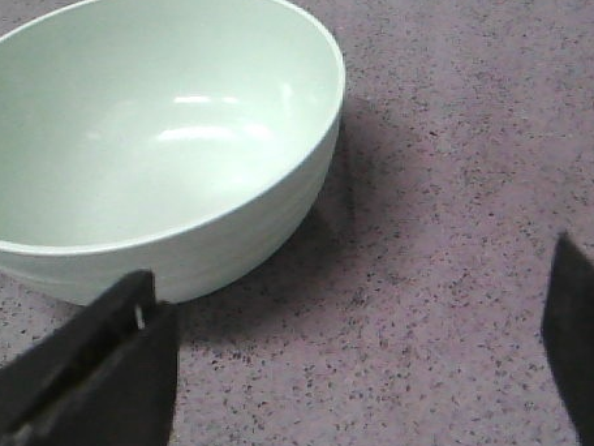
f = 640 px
1. State whether the bowl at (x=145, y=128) appears left or right of the gripper.
A) right
B) left
B
2. From the fingertips, how far forward (along the gripper axis) is the bowl?
A) 27.5 centimetres
B) 39.9 centimetres
C) 57.9 centimetres
A
